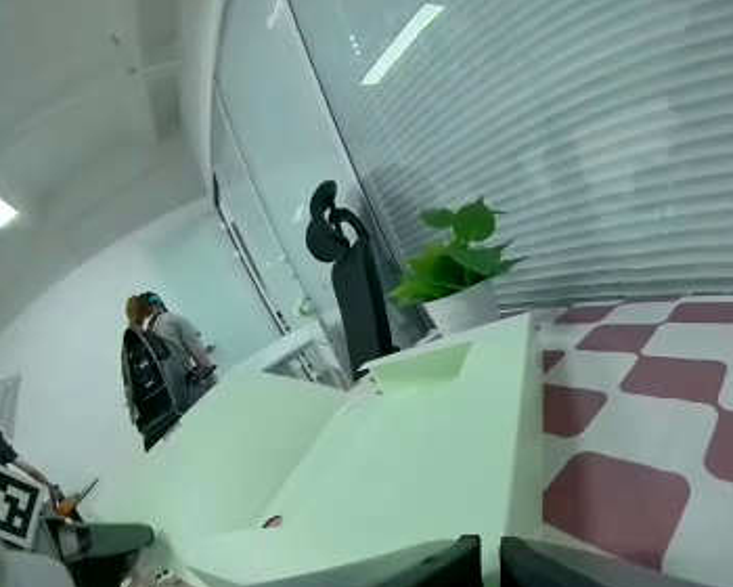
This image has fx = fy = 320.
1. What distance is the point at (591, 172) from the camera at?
37.8 centimetres, roughly.
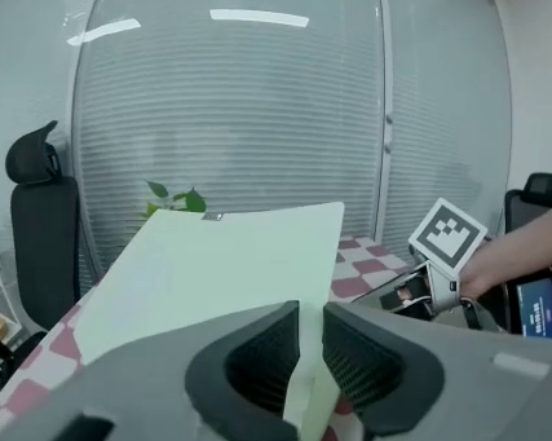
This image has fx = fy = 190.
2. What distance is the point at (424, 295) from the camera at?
17.8 centimetres, roughly.
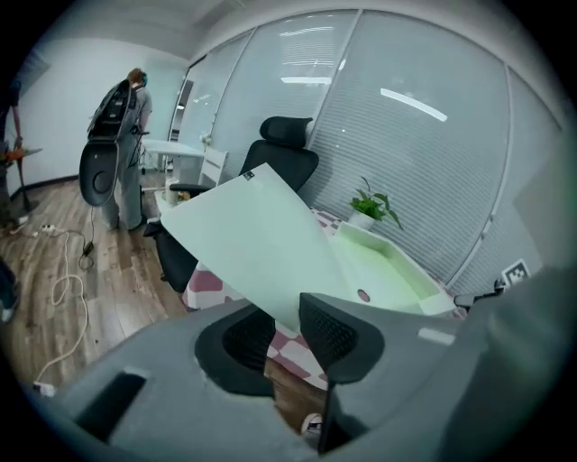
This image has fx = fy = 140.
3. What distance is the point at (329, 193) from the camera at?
72.7 centimetres, roughly.
